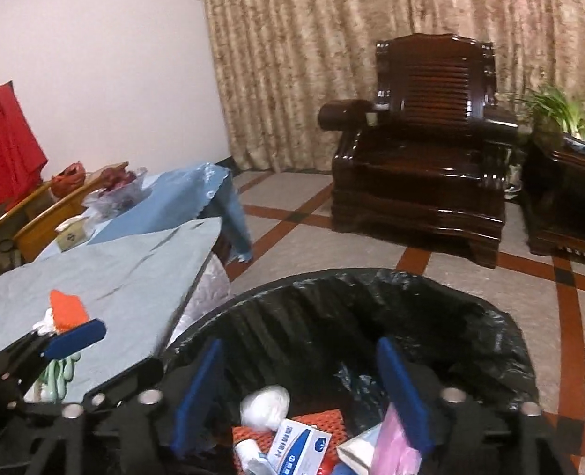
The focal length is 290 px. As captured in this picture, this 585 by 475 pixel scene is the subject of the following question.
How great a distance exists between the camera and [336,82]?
1.858m

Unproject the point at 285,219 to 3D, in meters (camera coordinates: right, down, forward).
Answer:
(-0.038, -0.105, 1.652)

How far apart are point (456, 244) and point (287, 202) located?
107.2 cm

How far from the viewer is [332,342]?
323 mm

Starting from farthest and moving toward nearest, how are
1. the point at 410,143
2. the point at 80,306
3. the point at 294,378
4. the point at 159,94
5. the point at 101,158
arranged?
the point at 159,94 > the point at 101,158 > the point at 410,143 > the point at 80,306 > the point at 294,378

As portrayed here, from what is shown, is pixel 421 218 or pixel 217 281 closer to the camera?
pixel 217 281

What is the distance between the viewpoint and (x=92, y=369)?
28.3 centimetres

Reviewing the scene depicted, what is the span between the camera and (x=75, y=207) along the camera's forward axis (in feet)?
4.110

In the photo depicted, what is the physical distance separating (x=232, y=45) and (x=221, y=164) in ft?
3.755

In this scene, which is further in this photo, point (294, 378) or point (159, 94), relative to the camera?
point (159, 94)

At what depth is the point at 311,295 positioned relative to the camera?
322 millimetres

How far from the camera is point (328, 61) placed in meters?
1.794

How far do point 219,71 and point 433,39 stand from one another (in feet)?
6.143

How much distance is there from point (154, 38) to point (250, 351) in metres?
2.530

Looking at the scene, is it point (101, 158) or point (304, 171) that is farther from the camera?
point (304, 171)

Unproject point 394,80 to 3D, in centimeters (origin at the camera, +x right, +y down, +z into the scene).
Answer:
(57.8, -92.9, 142.0)

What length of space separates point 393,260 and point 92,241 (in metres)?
1.107

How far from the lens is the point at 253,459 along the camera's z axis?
9.27 inches

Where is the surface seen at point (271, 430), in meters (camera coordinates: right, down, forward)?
(-0.025, 0.216, 0.271)

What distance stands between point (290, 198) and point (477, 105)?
1.314 m

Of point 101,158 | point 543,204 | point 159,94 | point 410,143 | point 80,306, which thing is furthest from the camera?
point 159,94

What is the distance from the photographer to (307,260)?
4.154 ft

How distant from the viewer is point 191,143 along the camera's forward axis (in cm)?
231.8
